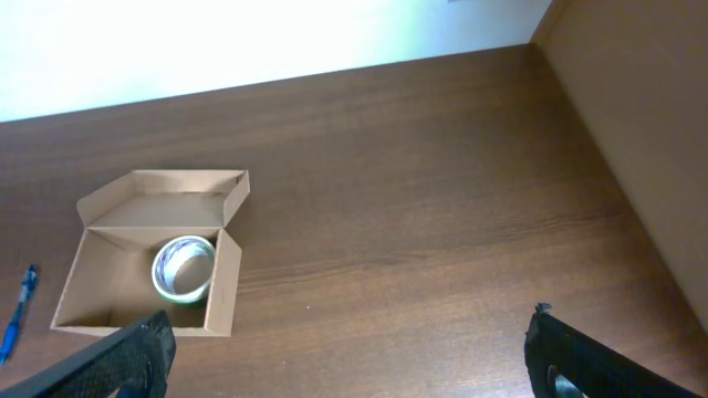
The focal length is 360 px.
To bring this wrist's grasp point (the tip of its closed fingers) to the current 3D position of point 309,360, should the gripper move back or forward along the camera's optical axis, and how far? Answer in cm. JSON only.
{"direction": "forward", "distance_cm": 41.3}

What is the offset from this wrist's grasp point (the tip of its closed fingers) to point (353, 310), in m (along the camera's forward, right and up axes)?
(0.445, 0.004, -0.134)

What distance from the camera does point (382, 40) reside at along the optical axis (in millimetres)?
706

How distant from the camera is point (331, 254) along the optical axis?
57.7 centimetres

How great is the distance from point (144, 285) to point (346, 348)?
12.87 inches

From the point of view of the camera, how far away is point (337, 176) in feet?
2.10

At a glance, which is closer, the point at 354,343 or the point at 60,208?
the point at 354,343

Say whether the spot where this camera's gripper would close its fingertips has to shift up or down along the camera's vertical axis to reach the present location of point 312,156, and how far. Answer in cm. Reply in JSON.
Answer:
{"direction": "up", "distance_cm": 11.1}

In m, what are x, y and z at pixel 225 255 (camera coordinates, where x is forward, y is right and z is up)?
(0.505, -0.177, -0.082)

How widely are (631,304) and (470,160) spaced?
1.091ft

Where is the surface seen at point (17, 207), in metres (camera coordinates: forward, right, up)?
(0.611, -0.573, -0.016)

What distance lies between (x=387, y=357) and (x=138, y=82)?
0.66m

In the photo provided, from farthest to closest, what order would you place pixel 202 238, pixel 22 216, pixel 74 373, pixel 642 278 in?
pixel 22 216 > pixel 642 278 > pixel 202 238 > pixel 74 373

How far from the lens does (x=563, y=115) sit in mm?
707

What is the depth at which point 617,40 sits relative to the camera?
59.6cm

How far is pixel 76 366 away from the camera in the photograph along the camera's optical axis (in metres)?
0.07

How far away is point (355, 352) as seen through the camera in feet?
1.69

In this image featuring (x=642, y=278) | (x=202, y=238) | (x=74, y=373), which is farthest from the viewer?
(x=642, y=278)

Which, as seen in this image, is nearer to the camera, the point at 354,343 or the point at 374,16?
the point at 354,343

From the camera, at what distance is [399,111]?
70.8 cm

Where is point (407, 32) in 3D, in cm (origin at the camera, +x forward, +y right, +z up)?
(70.2, 11.2, 32.5)

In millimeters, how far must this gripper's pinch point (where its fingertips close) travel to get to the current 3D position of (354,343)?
459

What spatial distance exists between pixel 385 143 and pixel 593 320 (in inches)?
17.21

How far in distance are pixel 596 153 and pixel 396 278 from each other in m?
0.46

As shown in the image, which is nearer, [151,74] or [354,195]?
[354,195]

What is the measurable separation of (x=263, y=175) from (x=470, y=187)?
0.37 meters

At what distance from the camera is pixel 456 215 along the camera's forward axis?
60.9 centimetres
